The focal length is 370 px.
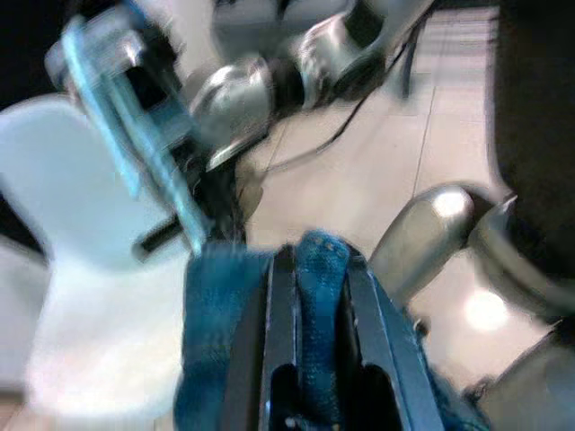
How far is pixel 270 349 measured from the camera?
69 mm

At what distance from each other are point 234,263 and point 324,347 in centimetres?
5.0

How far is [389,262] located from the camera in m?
0.54

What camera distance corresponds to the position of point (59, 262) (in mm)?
962

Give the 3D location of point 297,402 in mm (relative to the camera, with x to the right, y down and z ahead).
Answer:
(1, 35, 68)

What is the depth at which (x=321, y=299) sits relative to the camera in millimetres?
83

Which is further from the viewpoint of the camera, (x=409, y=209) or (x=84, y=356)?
(x=84, y=356)

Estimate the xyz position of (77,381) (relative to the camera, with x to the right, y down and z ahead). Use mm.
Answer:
(-483, 381, 827)

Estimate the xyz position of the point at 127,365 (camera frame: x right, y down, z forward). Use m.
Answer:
(-0.366, 0.340, 0.817)

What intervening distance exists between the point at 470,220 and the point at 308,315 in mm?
423

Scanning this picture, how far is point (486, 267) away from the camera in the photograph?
388 millimetres

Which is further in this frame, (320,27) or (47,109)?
(47,109)

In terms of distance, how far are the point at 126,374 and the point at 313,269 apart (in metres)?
0.88

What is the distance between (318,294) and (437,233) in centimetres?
42.6

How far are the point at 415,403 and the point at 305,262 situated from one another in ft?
0.13

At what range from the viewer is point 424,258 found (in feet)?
1.63

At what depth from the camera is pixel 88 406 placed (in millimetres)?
793

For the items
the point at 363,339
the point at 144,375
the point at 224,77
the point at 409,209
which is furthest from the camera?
the point at 144,375

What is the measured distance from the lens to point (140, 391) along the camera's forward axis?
76.7cm

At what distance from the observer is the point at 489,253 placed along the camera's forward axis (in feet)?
1.25

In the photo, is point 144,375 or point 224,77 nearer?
point 224,77

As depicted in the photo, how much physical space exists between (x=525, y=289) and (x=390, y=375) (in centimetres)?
35.4

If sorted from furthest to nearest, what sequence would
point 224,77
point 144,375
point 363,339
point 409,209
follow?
point 144,375 → point 409,209 → point 224,77 → point 363,339
